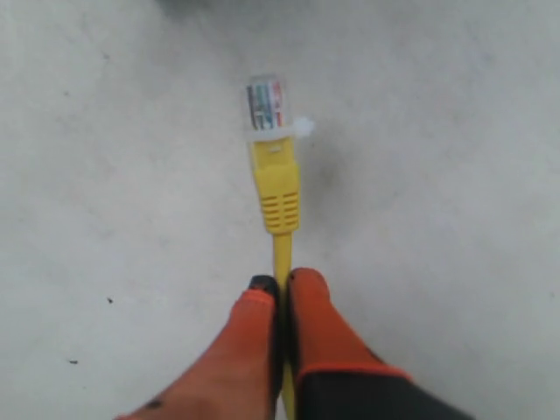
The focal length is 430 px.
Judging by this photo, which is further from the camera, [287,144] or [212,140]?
[212,140]

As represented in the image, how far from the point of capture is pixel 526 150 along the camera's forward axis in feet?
0.50

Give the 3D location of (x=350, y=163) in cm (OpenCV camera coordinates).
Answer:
(2.5, -1.0, 15.1)

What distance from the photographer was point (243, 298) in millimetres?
100

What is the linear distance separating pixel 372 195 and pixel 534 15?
7.6 centimetres

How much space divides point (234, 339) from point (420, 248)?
0.327 ft

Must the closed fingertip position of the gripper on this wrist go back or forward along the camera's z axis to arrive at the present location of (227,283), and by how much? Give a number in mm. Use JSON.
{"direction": "forward", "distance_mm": 45}

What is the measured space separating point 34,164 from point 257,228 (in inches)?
3.14

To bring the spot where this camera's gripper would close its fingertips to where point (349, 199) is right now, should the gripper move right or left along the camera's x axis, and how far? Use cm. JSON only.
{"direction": "right", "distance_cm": 2.4}

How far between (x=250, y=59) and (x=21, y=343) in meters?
0.14

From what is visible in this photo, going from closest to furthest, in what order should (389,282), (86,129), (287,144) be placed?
(287,144) → (86,129) → (389,282)

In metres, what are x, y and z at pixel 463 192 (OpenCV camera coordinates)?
(0.066, 0.000, 0.156)

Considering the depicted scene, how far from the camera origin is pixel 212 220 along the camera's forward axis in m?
0.16

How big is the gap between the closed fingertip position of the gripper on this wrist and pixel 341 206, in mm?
51

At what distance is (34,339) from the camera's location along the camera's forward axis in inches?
6.72

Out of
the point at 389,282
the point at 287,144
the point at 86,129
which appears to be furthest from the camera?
the point at 389,282

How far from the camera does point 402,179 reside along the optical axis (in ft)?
0.50

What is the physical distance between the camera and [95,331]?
0.17m

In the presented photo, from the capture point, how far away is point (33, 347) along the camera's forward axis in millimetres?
172

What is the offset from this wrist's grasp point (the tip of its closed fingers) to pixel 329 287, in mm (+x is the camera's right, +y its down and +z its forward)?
(18, 3, 46)

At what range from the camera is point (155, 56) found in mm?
139

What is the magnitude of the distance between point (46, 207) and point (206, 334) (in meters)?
0.08

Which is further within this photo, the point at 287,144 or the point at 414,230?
the point at 414,230

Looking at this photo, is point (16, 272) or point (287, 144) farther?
point (16, 272)

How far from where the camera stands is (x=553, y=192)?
0.16 m

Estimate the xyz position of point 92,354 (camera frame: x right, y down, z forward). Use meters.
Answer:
(-0.074, 0.065, 0.173)

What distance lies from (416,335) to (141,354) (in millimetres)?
111
